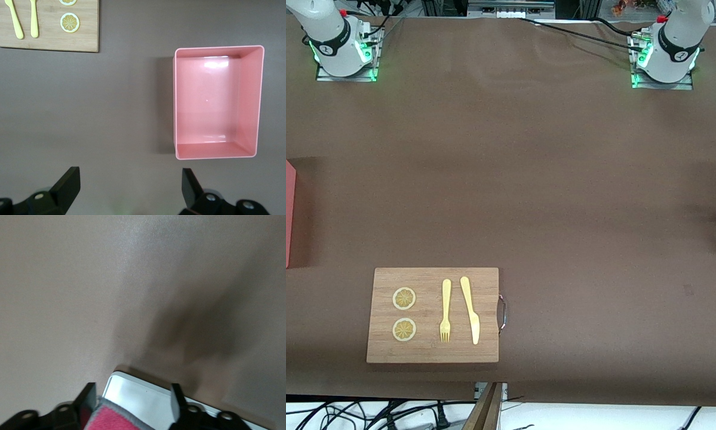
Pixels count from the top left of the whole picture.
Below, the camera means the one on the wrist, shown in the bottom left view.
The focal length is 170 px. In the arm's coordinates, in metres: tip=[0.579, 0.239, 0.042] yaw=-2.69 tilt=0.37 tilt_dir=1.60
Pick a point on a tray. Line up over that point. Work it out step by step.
Tray: at (143, 394)
Spot straight below the gripper: (133, 390)
Error right in the picture ≈ 0.001 m
Error up in the picture ≈ -0.051 m
Picture right, in the arm's axes = (cos(yaw), sin(yaw)) = (cos(-2.69), sin(-2.69)) = (-0.900, -0.436)
Picture up, in the arm's axes = (-sin(yaw), cos(yaw)) = (0.436, -0.900)
Move = error right × picture right + error up × picture up = 0.001 × (-0.900, -0.436) + (-0.051) × (0.436, -0.900) = (-0.023, 0.045) m
New position = tip + move = (0.579, 0.239) + (-0.023, 0.045) = (0.556, 0.284) m
Length of the move = √((-0.023)² + 0.045²) = 0.051 m
Lined up to begin with (within 0.02 m)? 0.051 ≥ 0.02, so no
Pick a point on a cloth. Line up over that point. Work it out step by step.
Cloth: at (111, 419)
Spot straight below the gripper: (133, 390)
Error right in the picture ≈ -0.009 m
Error up in the picture ≈ 0.004 m
Picture right, in the arm's axes = (cos(yaw), sin(yaw)) = (cos(-2.69), sin(-2.69)) = (-0.900, -0.436)
Picture up, in the arm's axes = (-sin(yaw), cos(yaw)) = (0.436, -0.900)
Move = error right × picture right + error up × picture up = -0.009 × (-0.900, -0.436) + 0.004 × (0.436, -0.900) = (0.010, 0.000) m
New position = tip + move = (0.579, 0.239) + (0.010, 0.000) = (0.589, 0.239) m
Length of the move = √(0.010² + 0.000²) = 0.010 m
Lined up to begin with (within 0.02 m)? 0.010 < 0.02, so yes
